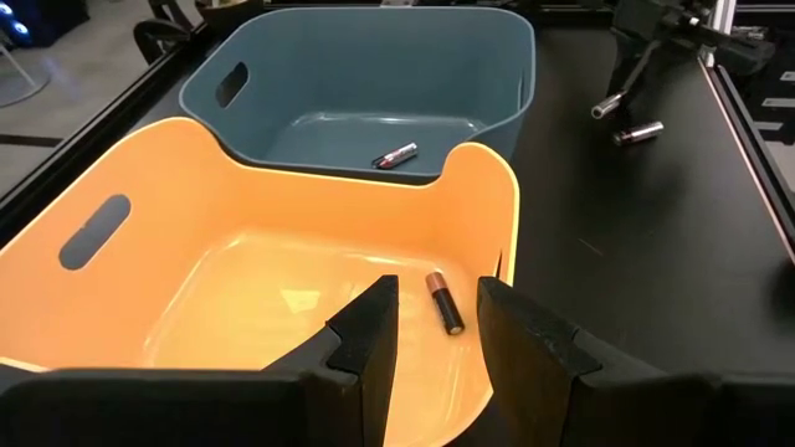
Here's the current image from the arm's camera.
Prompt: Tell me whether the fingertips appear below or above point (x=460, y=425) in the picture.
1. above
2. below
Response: 1.

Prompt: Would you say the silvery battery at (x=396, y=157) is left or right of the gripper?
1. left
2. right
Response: 1.

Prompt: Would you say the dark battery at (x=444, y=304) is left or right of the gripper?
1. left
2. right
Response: 2.

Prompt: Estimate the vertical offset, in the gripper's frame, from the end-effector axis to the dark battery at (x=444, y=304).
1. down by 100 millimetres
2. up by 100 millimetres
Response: 1.

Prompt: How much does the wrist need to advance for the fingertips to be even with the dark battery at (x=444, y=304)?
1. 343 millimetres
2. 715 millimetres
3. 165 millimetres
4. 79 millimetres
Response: 3.

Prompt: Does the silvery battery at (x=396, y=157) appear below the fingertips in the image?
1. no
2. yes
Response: 1.

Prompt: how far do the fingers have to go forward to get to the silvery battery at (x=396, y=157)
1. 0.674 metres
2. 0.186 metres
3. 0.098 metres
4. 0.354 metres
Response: 4.

